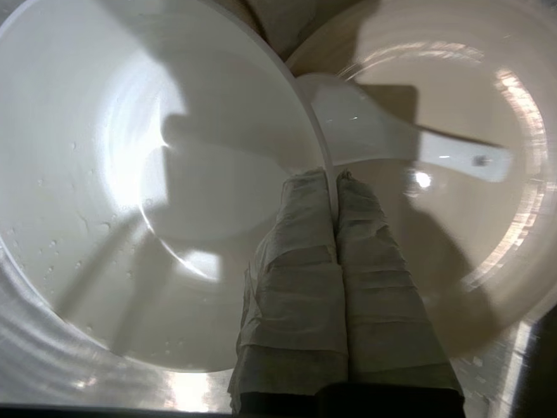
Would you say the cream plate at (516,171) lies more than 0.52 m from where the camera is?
No.
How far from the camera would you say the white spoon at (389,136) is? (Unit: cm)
Estimated at 22.1 cm.
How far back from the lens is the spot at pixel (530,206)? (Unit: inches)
Depth: 9.3 in.
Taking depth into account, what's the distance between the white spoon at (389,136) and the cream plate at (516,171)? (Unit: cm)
Estimated: 8.4 cm.
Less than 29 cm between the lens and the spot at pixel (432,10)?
Yes.
